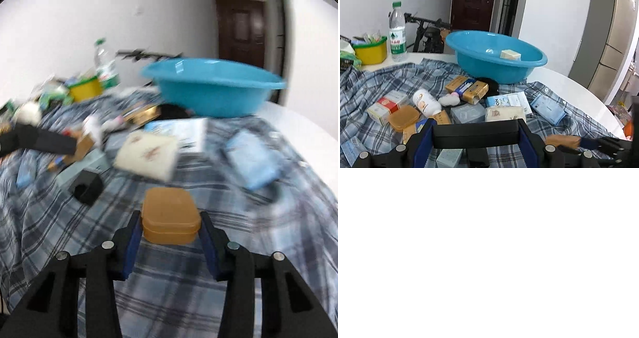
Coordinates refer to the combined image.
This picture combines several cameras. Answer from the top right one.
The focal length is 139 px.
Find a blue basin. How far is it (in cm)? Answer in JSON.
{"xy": [497, 69], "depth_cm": 34.4}
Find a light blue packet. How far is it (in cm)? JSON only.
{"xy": [547, 109], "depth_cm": 30.1}
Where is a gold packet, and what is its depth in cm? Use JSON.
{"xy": [467, 89], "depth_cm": 29.5}
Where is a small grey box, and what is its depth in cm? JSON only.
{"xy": [449, 158], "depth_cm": 17.7}
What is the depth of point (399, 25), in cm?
39.3
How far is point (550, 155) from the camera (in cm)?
6.3
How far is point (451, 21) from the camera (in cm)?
393.4
